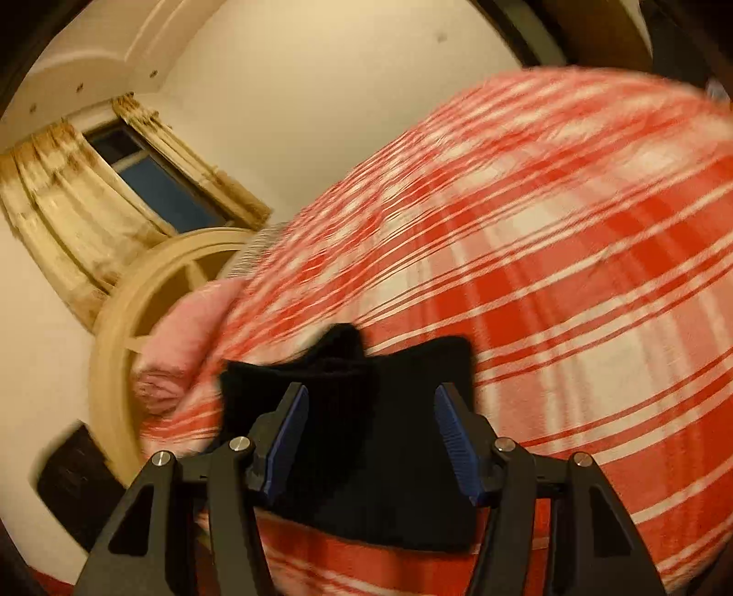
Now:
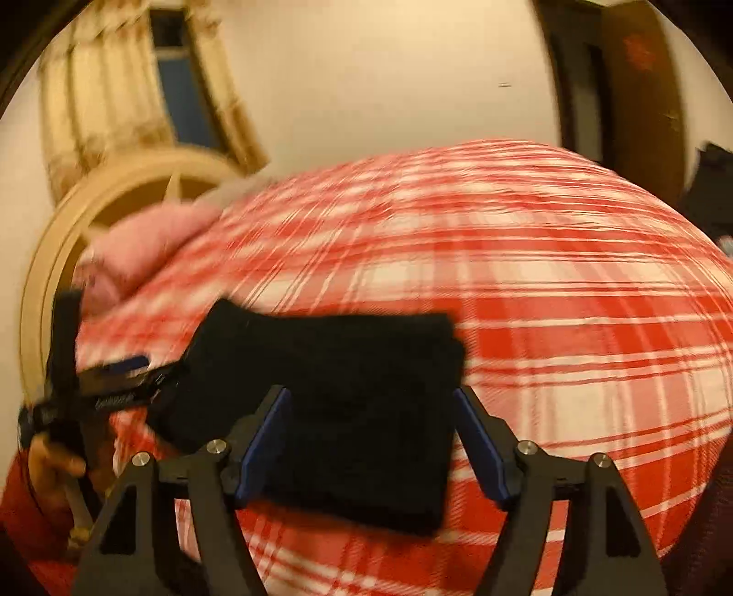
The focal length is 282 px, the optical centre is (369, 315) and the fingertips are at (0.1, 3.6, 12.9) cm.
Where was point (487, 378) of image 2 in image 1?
[501, 369]
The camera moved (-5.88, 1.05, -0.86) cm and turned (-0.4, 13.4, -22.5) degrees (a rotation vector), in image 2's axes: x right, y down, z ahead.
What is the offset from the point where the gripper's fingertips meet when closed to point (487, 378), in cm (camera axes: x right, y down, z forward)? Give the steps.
Same point in image 1: (501, 369)
Lens distortion: small
With the camera's turn undone = (501, 369) rotated by (0.4, -13.4, 22.5) degrees = (401, 394)
Parallax in x = 401 - 487 = -86 px
Pixels from centre = 401 - 369 = 32 px
Depth = (focal length · move right - pixels from centre · move ahead) / parallax = (282 · (-5.88) - 32 · (-0.86)) / (-86) = (-1658.16 - (-27.52)) / (-86) = -1630.64 / (-86) = 19.0 cm
Right of the camera ≈ 8.6 cm
Down from the camera ≈ 4.6 cm
From the fingertips = (right, down, depth) - fingertips = (8.6, 4.6, 19.0) - (0.1, 3.6, 12.9) = (8.5, 1.0, 6.1) cm
If I closed now, would that point be between the fingertips? no
